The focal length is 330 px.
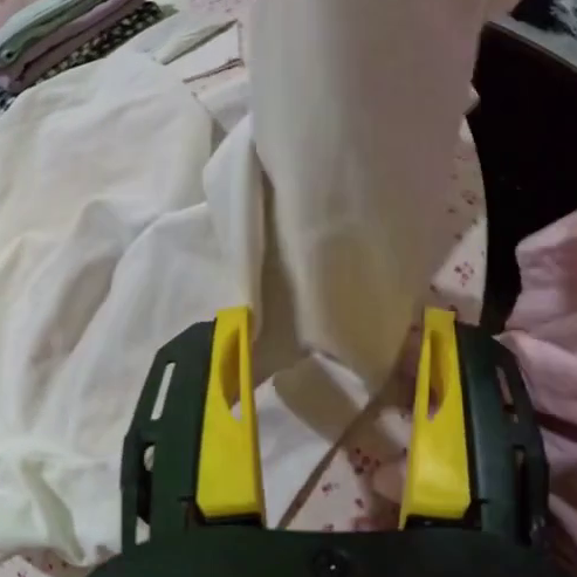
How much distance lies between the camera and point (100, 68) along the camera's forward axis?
44.9 cm

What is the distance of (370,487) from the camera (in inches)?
7.19

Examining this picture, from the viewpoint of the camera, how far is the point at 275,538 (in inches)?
1.87

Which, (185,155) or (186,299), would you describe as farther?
(185,155)

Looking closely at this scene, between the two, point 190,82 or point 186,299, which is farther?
point 190,82

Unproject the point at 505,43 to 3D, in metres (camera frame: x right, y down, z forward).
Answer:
(0.330, -0.407, 0.374)

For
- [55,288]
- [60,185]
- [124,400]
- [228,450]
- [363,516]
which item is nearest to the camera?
[228,450]

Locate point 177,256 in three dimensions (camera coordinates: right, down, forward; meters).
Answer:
(-0.090, -0.026, 0.262)

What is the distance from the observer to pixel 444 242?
0.246 metres

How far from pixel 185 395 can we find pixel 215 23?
611mm

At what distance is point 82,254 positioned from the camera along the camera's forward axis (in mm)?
278

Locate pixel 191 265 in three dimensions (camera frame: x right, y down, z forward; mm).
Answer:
(-77, -19, 257)

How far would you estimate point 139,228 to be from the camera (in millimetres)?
279

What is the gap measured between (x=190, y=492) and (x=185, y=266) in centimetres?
21.2

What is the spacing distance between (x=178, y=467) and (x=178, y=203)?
257mm

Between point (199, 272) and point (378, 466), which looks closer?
point (378, 466)

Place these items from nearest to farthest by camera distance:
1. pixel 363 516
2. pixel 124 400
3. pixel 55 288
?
pixel 363 516, pixel 124 400, pixel 55 288

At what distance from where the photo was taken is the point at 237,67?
0.376 meters

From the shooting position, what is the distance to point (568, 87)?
34.3 cm

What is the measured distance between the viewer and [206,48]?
41.4 centimetres

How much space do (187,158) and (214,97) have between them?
10.3cm

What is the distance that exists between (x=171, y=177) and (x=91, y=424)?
0.739 ft

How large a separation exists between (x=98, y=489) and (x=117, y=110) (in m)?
0.423
